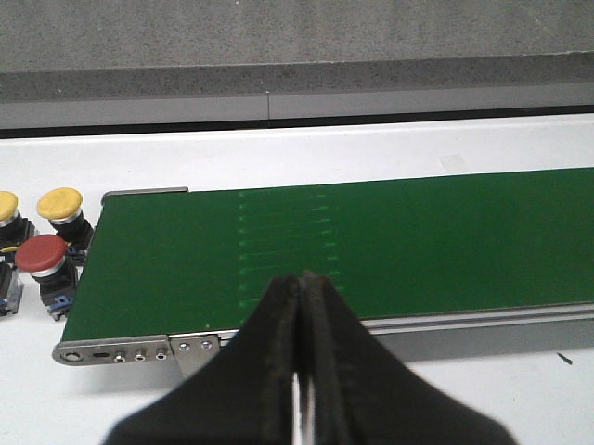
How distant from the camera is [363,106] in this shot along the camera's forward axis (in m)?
0.61

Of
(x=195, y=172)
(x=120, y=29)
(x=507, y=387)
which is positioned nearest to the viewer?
(x=507, y=387)

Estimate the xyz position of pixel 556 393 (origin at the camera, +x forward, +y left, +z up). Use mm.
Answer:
(363, -205, -152)

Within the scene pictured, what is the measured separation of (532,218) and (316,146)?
273 millimetres

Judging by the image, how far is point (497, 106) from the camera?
62.7 cm

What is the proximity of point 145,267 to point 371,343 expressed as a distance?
31.5 centimetres

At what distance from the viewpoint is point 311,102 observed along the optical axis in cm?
60.1

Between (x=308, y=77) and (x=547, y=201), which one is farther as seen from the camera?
(x=308, y=77)

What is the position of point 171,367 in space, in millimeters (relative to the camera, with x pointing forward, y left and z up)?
(378, 105, -137)

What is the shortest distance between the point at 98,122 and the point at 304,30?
11.79 inches

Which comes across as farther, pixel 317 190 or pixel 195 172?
pixel 195 172

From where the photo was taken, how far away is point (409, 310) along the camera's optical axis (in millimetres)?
338

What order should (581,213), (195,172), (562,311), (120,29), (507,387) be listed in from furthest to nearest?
1. (120,29)
2. (195,172)
3. (581,213)
4. (507,387)
5. (562,311)

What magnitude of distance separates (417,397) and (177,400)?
0.03m

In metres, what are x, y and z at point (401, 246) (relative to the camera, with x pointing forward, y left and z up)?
(0.381, -0.087, -0.037)

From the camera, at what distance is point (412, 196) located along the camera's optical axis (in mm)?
423

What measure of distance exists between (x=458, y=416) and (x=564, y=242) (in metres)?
0.38

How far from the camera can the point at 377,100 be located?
1.984 feet

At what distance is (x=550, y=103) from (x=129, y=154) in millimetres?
567

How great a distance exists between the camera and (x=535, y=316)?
344 mm

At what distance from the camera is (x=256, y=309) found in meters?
0.10

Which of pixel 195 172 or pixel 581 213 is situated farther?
pixel 195 172

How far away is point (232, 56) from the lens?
0.56 metres
